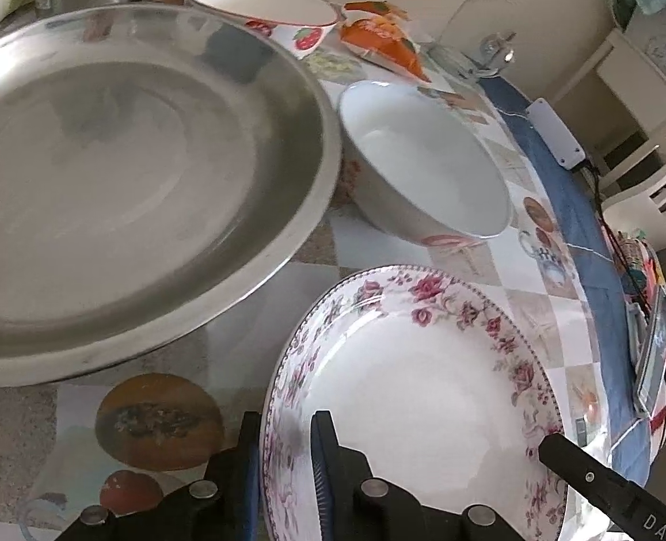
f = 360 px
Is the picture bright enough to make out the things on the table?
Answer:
Yes, the light is good enough to see the things on the table clearly.
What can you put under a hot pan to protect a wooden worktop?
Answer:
A trivet
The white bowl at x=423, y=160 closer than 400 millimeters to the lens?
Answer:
Yes.
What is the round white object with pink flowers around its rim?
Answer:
A plate
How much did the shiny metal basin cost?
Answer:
Can't tell from the photo
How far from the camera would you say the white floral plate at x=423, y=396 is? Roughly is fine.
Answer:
161 millimeters.
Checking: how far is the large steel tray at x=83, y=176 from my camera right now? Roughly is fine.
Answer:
124 millimeters.
